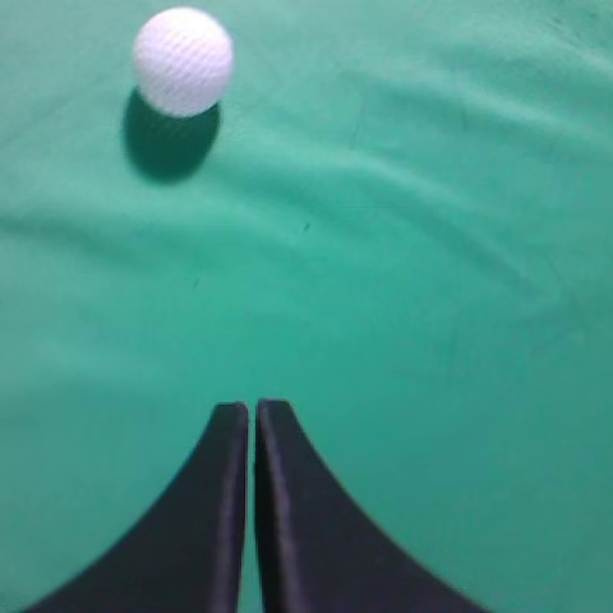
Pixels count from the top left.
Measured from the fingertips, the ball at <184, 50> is one hundred sixty-three millimetres away.
